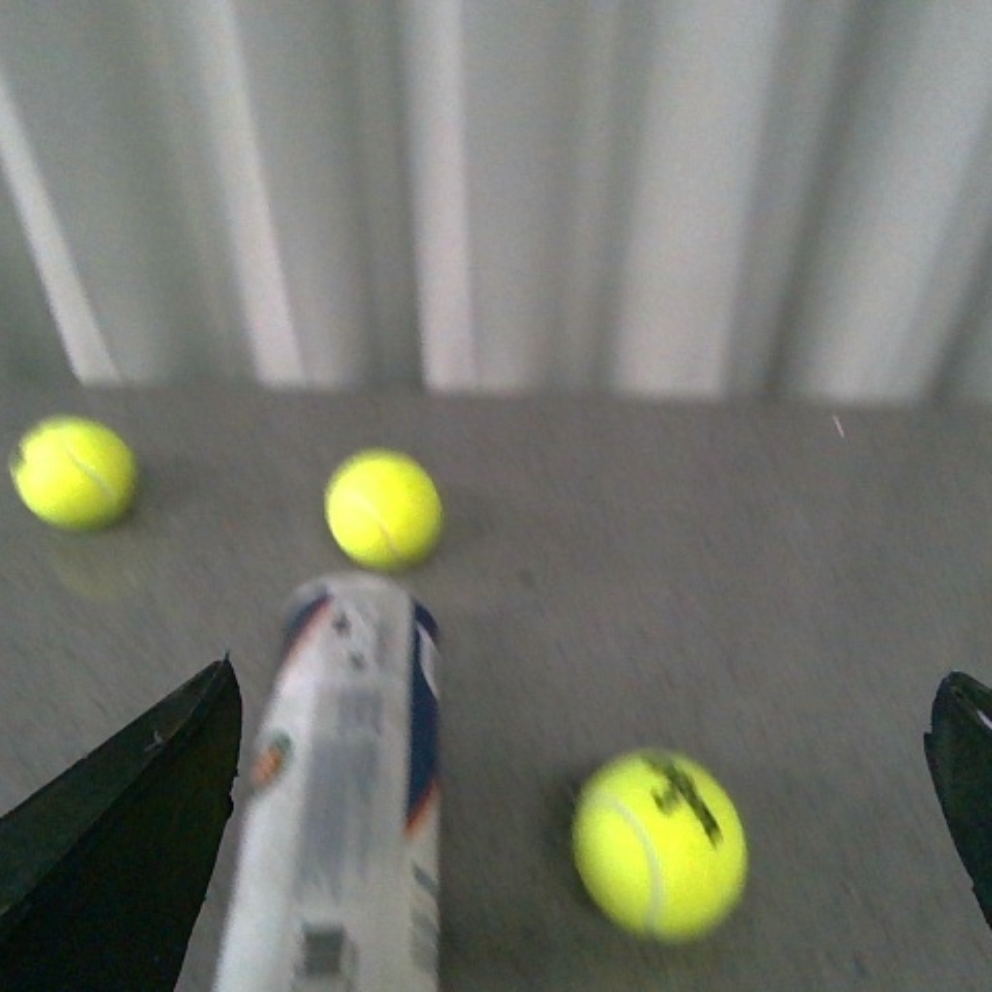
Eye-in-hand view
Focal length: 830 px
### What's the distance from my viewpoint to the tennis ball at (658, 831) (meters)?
0.313

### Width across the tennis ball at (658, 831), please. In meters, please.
0.071

